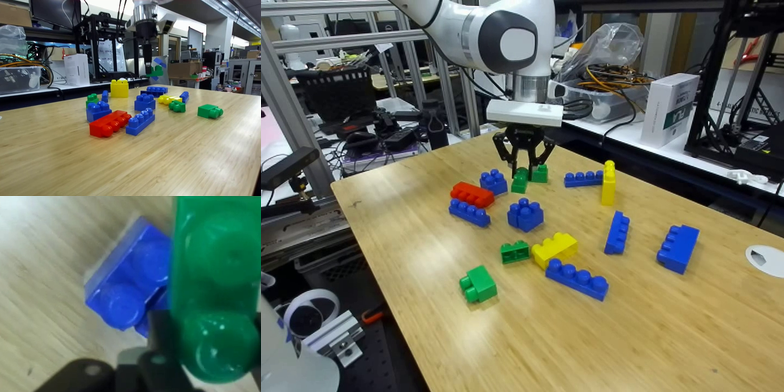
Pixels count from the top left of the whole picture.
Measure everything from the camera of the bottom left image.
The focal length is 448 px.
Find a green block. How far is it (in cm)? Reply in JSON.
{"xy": [224, 247], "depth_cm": 14.2}
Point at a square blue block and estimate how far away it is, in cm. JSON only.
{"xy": [124, 278], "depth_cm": 26.9}
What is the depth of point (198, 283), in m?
0.152
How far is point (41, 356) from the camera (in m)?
0.320
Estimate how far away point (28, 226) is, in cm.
29.5
